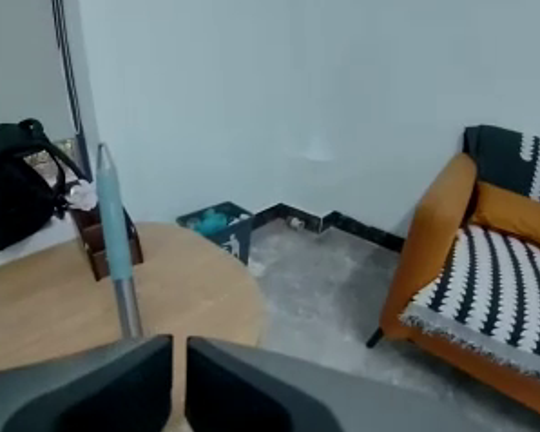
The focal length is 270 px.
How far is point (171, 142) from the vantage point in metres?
0.934

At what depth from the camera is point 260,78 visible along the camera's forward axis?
1.167m

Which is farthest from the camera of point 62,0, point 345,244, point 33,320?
point 345,244

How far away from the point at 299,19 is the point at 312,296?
1286mm

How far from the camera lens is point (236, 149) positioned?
1197 mm

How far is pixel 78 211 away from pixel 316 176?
1238 millimetres

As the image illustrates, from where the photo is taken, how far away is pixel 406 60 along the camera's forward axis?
1043mm

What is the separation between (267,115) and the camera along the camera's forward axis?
4.178ft

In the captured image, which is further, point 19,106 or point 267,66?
point 267,66

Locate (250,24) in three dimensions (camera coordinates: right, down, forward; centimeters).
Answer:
(-3.5, -80.8, 103.5)

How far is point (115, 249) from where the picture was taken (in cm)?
20.3

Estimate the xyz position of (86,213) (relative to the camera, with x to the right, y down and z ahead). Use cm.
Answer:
(-33.9, -0.3, 43.2)

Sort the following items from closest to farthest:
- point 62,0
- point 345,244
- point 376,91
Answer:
point 62,0, point 376,91, point 345,244

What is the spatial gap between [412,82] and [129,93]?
1.093m

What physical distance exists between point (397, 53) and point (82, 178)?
1.323 meters

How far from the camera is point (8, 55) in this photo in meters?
0.560

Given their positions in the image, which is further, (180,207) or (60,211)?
(180,207)

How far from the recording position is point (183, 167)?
1013mm

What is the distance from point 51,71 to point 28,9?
0.250 metres

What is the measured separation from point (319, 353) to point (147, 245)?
0.650 metres

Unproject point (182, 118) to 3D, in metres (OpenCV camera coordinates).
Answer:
(-0.309, -0.362, 0.937)

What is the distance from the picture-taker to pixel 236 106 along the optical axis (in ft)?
3.663

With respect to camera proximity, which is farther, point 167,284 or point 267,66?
point 267,66
